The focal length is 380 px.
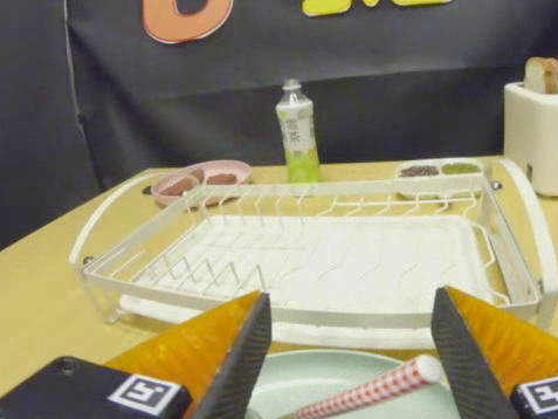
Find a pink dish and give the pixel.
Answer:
[204, 173]

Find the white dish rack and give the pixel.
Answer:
[323, 256]

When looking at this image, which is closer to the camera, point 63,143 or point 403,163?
point 403,163

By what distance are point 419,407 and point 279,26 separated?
2.759 ft

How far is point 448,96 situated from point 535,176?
0.33 m

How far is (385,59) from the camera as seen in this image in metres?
0.72

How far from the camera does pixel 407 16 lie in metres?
0.67

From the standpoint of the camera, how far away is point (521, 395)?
0.208ft

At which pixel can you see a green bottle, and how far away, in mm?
(297, 131), 604 mm

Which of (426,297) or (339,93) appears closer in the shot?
(426,297)

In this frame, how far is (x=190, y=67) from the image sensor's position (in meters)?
0.85

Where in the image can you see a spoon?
(359, 396)

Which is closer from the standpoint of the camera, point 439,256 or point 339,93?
point 439,256

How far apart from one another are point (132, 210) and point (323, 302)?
1.578 ft

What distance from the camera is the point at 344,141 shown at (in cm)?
83.3

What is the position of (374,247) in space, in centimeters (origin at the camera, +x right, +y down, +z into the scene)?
(11.2, 5.4, 43.8)

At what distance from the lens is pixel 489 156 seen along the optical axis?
0.74 metres

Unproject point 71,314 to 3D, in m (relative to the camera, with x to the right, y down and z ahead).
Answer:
(-0.241, 0.145, 0.364)

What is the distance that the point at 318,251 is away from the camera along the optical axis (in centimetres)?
45.0

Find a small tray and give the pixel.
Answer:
(439,170)

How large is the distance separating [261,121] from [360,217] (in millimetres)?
460

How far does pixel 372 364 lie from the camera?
0.25 meters
